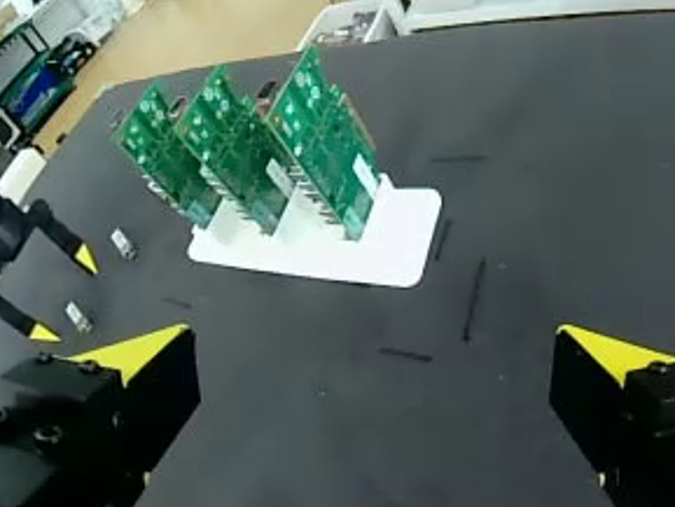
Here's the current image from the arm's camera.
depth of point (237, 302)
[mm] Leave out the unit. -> 392
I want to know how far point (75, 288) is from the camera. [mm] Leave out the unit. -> 512
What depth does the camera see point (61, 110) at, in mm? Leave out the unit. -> 3170
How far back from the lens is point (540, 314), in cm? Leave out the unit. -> 27.4
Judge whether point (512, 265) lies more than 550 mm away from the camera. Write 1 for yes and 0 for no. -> 0
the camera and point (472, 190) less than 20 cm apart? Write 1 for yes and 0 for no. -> 0
